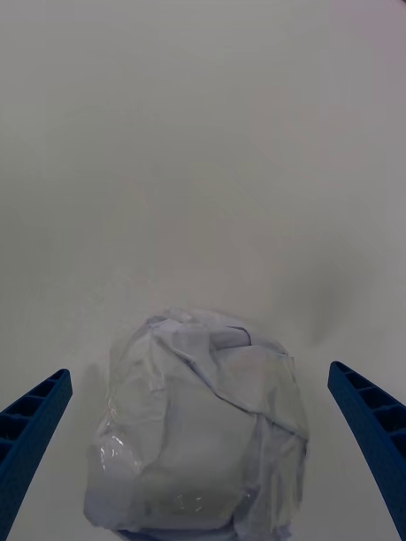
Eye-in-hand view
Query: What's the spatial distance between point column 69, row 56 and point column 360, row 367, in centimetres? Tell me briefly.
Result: Roughly 21.7cm.
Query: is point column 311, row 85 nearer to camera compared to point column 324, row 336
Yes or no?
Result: no
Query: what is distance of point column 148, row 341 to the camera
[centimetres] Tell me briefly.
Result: Roughly 9.7cm.
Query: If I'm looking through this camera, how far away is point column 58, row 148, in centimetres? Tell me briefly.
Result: Close to 17.7cm.
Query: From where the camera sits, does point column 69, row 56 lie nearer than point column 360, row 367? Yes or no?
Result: no
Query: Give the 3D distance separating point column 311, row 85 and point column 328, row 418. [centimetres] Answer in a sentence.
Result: I'd say 16.6cm.
